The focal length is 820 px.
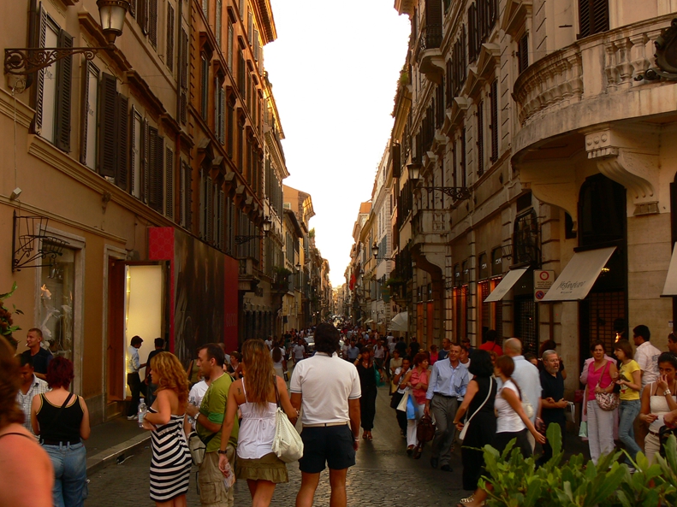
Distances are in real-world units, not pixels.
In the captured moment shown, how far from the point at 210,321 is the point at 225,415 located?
52.9 feet

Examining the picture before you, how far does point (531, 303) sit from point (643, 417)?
10.2 m

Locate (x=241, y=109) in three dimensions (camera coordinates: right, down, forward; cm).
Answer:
(-451, -675, 3820)

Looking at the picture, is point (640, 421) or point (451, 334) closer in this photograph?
point (640, 421)

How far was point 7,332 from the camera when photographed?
7.81 metres

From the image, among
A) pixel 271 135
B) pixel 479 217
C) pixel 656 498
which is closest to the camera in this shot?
pixel 656 498

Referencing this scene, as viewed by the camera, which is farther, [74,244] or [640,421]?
[74,244]

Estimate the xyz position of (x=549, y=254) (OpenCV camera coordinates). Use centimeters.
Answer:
(428, 2, 1686)

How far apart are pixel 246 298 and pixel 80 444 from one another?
3586 cm

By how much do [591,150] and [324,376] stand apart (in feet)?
25.4

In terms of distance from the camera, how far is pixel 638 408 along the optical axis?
10.6 metres

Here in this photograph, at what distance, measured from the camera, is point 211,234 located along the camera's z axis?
29584 millimetres

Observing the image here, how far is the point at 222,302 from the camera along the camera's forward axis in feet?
84.0

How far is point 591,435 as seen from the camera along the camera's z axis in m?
11.0

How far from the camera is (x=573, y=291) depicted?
1494 centimetres

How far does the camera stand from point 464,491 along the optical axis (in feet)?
31.9

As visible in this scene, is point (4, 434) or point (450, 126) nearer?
point (4, 434)

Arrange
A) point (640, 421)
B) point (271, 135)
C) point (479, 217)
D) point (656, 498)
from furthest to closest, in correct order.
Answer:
point (271, 135), point (479, 217), point (640, 421), point (656, 498)

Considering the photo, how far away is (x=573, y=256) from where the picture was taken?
53.0 feet

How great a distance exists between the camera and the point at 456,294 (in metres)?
30.3

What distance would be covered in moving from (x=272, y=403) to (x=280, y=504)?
8.68 ft

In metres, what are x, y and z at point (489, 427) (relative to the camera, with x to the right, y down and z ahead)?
(1.66, 1.92, 9.11)

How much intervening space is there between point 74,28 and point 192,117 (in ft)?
37.3
